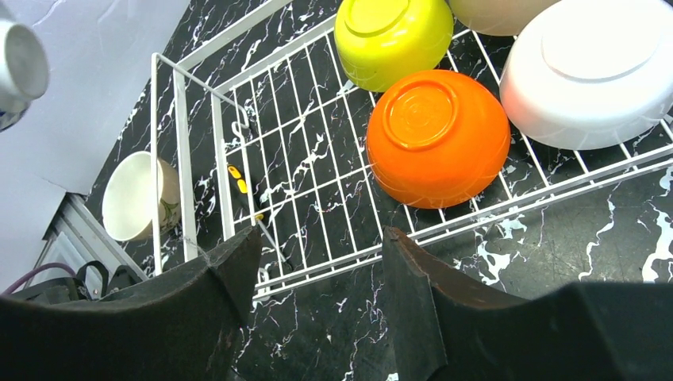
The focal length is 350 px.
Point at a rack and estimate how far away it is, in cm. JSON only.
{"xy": [241, 134], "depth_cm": 42.4}
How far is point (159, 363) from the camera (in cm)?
6.4
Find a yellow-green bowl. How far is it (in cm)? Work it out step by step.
Position in the image: (394, 33)
Edge pixels: (336, 46), (448, 46)
Size in the image = 448 - 336 = 112 px
True size: about 9.9 cm
Distance = focal length * true size / size in the image = 350 * 9.9 / 112 = 30.9 cm
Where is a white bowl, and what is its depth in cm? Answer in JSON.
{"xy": [129, 205], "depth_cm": 46.1}
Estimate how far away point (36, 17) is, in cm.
47.7
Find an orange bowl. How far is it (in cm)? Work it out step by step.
Position in the image: (438, 131)
Edge pixels: (385, 190), (486, 89)
Size in the image = sqrt((486 - 385)^2 + (190 - 89)^2) = 143 px
True size: about 10.6 cm
Distance = focal length * true size / size in the image = 350 * 10.6 / 143 = 25.9 cm
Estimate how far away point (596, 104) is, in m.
0.211
